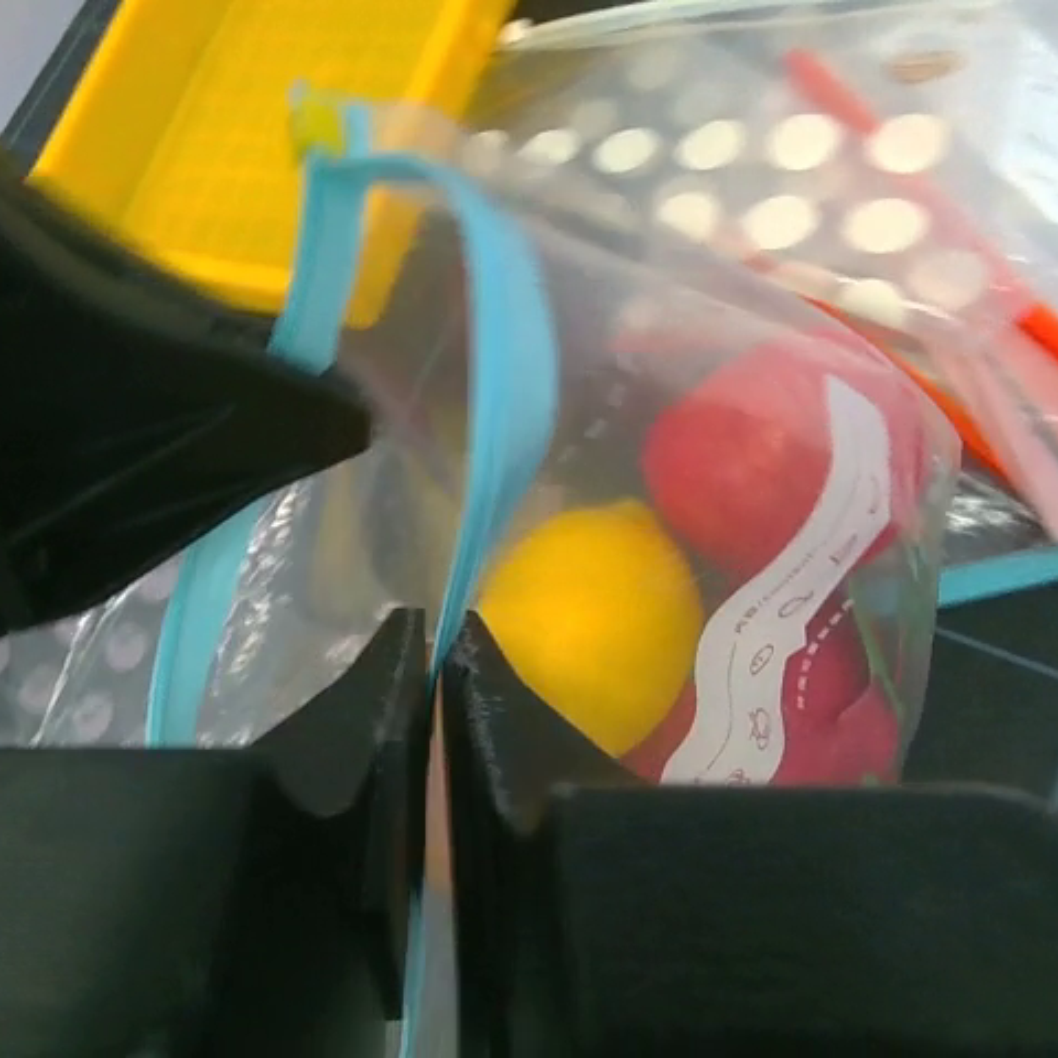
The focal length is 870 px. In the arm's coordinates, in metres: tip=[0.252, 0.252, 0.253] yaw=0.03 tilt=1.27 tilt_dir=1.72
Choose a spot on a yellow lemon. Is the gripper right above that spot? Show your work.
Yellow lemon: pixel (591, 607)
Going straight down, the gripper lands at: (640, 773)
Error right in the picture ≈ 0.008 m (measured in the arm's xy plane; from this camera angle, the point appears left of the landing spot)
Error up in the picture ≈ 0.033 m
Picture right, in the arm's axes = (cos(yaw), sin(yaw)) = (cos(0.03), sin(0.03)) = (1.000, 0.030)
Picture up, in the arm's axes = (-sin(yaw), cos(yaw)) = (-0.030, 1.000)
Move = error right × picture right + error up × picture up = 0.008 × (1.000, 0.030) + 0.033 × (-0.030, 1.000) = (0.007, 0.033) m
New position = tip + move = (0.252, 0.252) + (0.007, 0.033) = (0.259, 0.285) m
Distance to move = √(0.007² + 0.033²) = 0.034 m
Lined up (within 0.02 m)? 0.034 ≥ 0.02, so no
